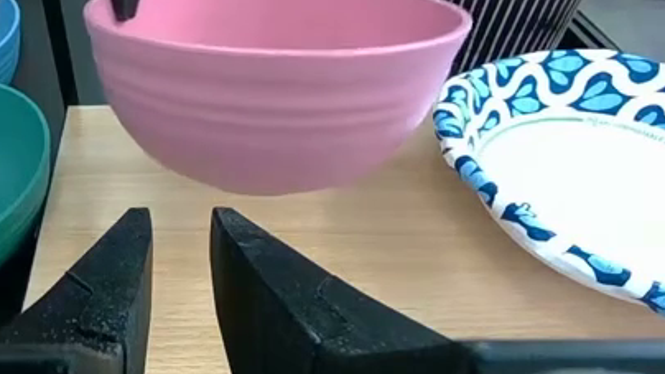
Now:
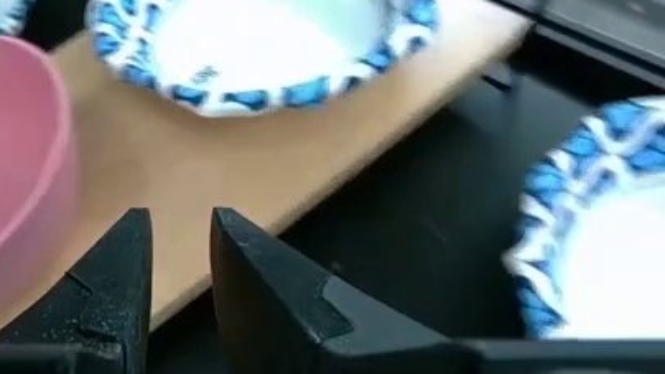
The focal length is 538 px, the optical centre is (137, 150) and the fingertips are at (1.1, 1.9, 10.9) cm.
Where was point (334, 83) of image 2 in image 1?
out of view
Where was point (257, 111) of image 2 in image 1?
[602, 284]
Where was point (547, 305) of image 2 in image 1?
out of view
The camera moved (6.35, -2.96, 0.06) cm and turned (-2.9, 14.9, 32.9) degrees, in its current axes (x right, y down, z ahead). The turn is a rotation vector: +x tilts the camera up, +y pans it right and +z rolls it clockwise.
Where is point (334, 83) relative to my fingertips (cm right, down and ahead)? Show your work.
Same point in image 1: out of view, so can't triangulate
Depth by eye ≈ 22.5 cm
Right of the camera = (x − centre x) × depth / focal length = (334 − 137) × 22.5 / 538 = 8.2 cm
Down from the camera = (y − centre y) × depth / focal length = (83 − 150) × 22.5 / 538 = -2.8 cm
From the fingertips = (right, down, depth) − fingertips = (8.2, -2.8, 22.5) − (1.1, 1.9, 10.9) = (7.1, -4.7, 11.6) cm
Between the fingers? no
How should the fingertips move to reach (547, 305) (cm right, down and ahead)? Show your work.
Same point in image 1: out of view, so can't triangulate
Depth by eye ≈ 20.1 cm
Right of the camera ≈ 15.6 cm
Down from the camera ≈ 5.9 cm
From the fingertips = (right, down, depth) − fingertips = (15.6, 5.9, 20.1) − (1.1, 1.9, 10.9) = (14.5, 4.0, 9.2) cm
Between the fingers? no
